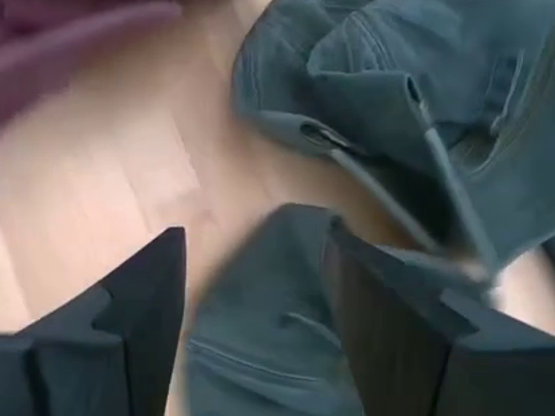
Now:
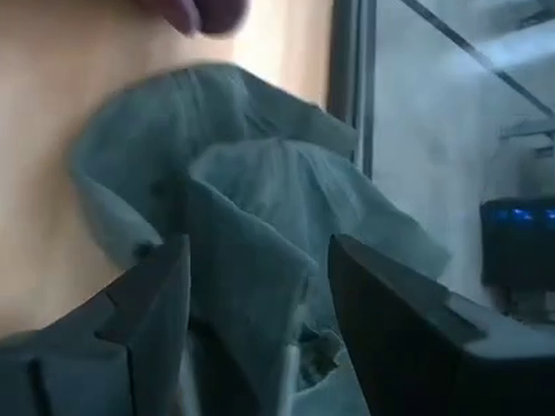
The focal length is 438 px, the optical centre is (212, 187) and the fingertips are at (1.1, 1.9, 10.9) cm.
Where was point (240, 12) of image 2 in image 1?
out of view
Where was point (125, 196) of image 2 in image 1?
[279, 109]
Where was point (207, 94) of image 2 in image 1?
[290, 16]
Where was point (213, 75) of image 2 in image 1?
[286, 1]
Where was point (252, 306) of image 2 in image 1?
[393, 124]
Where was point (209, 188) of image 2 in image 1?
[324, 74]
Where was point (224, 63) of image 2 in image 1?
out of view
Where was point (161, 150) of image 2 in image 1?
[283, 70]
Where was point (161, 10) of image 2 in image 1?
out of view
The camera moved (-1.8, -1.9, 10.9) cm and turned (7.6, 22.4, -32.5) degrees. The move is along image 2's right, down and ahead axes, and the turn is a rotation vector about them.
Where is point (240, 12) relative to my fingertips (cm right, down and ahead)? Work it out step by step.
Same point in image 1: out of view, so can't triangulate
Depth by eye ≈ 23.3 cm
Right of the camera = (x - centre x) × depth / focal length = (240 - 212) × 23.3 / 438 = 1.5 cm
Down from the camera = (y - centre y) × depth / focal length = (12 - 187) × 23.3 / 438 = -9.3 cm
From the fingertips = (right, down, depth) - fingertips = (1.5, -9.3, 23.3) - (1.1, 1.9, 10.9) = (0.4, -11.2, 12.4) cm
If I closed now, would that point be between the fingertips? no
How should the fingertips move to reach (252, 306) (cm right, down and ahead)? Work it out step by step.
Same point in image 1: (393, 124)
Lens distortion: small
Without the rotation = (393, 124) rotated by (-7.6, -22.4, 32.5) degrees = (210, 236)
Shift in y = 236 - 306 = -70 px
Pixels from centre = 236 - 187 = 49 px
Depth = (focal length × move down - pixels from centre × move ahead) / shift = (438 × (-1.9) - 49 × 10.9) / (-70) = (-832.2 - 534.1) / (-70) = -1366.3 / (-70) = 19.5 cm
Right of the camera = (x - centre x) × depth / focal length = (252 - 212) × 19.5 / 438 = 1.8 cm
Down from the camera = (y - centre y) × depth / focal length = (306 - 187) × 19.5 / 438 = 5.3 cm
From the fingertips = (right, down, depth) - fingertips = (1.8, 5.3, 19.5) - (1.1, 1.9, 10.9) = (0.7, 3.4, 8.6) cm
If I closed now, would that point be between the fingertips? no
